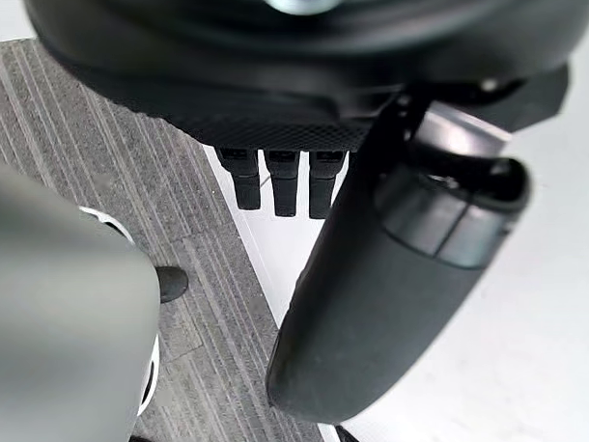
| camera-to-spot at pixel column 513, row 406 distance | 15.2 cm |
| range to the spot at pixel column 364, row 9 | 4.0 cm |
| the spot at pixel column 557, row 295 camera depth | 11.4 cm |
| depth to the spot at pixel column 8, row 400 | 8.1 cm |
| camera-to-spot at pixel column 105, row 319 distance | 12.2 cm |
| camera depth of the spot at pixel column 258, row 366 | 62.3 cm |
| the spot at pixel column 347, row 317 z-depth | 4.8 cm |
